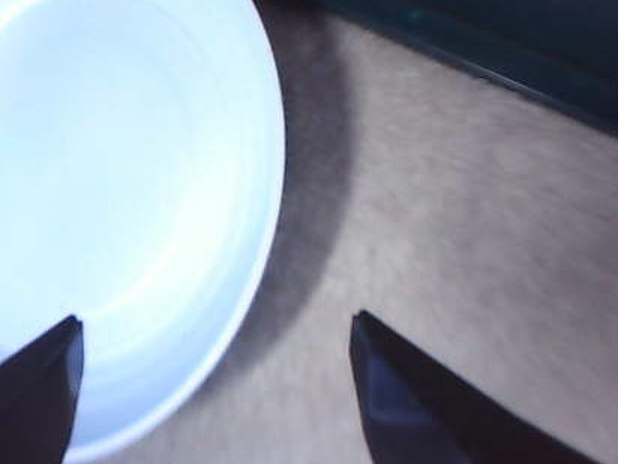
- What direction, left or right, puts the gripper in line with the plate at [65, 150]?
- Left
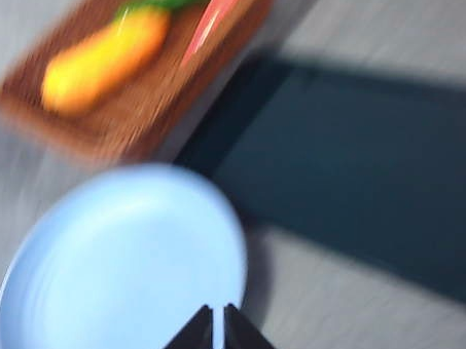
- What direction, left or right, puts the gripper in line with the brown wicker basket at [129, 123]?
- Left
